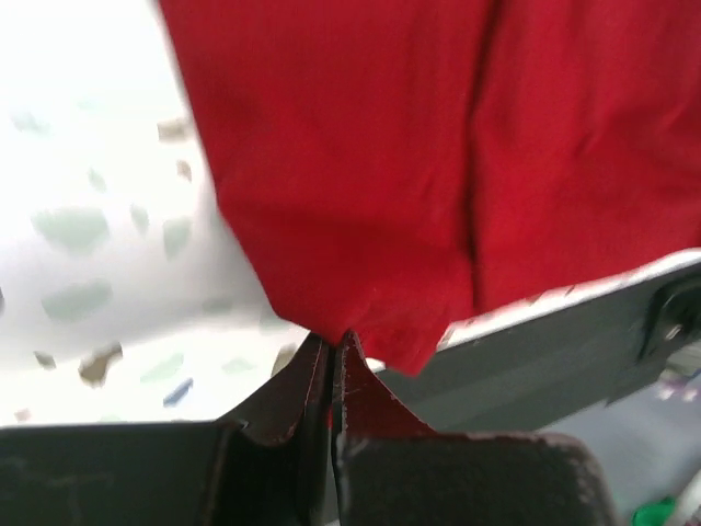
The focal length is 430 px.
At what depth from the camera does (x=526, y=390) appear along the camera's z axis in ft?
0.98

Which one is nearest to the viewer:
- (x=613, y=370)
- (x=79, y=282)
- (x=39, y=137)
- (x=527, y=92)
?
(x=39, y=137)

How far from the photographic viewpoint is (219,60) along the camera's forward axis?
0.13m

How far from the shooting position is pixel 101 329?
0.509ft

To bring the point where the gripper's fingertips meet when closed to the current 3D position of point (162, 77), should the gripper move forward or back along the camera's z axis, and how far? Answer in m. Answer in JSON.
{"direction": "back", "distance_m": 0.020}

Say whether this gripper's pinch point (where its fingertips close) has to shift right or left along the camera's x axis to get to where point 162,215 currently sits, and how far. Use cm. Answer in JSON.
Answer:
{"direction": "left", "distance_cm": 5.9}

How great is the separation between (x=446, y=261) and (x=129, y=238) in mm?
134

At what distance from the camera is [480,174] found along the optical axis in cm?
19.1

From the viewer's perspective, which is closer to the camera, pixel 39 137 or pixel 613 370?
pixel 39 137

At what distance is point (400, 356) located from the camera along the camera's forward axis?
0.689ft

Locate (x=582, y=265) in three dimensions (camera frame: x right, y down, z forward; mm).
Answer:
(127, 0, 240)

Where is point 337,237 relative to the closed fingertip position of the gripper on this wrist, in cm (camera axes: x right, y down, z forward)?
(0.0, -3.6, 2.5)

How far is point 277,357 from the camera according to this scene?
0.20m

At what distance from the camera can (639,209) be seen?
233mm

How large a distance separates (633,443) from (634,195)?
1.097 feet

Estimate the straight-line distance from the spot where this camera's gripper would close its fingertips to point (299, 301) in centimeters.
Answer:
2.9

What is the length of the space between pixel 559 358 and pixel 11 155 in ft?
1.04

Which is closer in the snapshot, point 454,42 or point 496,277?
point 454,42

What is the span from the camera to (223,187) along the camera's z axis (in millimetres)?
148

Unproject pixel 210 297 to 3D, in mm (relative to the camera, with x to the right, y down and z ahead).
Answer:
(-58, 12, 168)

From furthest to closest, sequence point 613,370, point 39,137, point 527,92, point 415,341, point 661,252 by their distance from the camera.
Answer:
point 613,370 > point 661,252 > point 415,341 > point 527,92 > point 39,137

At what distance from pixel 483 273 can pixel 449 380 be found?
0.08 m

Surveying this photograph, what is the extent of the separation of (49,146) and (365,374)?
0.11m

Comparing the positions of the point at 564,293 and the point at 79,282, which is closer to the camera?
the point at 79,282

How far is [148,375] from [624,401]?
39.6 centimetres

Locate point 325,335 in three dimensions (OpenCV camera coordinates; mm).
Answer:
(-10, 21, 132)

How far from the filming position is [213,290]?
0.17 metres
